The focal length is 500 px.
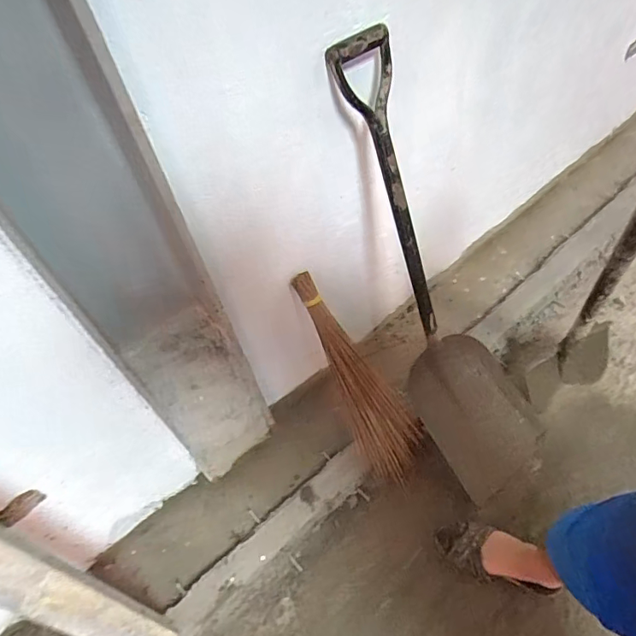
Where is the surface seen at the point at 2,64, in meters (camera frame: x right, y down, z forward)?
(-0.368, -0.296, 0.585)

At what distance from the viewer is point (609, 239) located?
158.2 centimetres

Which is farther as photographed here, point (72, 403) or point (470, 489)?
point (470, 489)

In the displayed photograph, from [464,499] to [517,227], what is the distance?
0.992 metres

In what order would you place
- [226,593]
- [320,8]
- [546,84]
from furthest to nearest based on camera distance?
[546,84] > [226,593] > [320,8]

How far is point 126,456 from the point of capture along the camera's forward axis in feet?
3.656

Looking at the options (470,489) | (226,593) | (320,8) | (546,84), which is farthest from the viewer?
(546,84)

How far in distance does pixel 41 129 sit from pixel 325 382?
0.997 meters

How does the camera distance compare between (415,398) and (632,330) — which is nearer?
(415,398)

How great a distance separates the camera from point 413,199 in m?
1.322

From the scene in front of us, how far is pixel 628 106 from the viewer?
1.859 metres

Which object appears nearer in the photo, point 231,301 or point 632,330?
point 231,301

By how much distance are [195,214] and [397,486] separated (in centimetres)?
82.4

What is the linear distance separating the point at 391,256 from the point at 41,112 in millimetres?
940

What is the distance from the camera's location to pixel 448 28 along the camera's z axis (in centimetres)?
105.6

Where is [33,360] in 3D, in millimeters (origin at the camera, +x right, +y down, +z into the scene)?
(-477, 71, 842)

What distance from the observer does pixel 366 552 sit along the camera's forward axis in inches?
47.00

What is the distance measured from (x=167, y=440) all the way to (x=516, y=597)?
2.820ft

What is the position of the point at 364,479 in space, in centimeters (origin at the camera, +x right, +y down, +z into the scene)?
(11.6, 40.5, 125.2)

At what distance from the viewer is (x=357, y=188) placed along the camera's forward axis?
3.768ft

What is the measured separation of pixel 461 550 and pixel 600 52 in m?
1.466

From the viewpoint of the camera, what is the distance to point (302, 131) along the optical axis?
0.941 m

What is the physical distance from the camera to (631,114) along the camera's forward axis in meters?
1.915
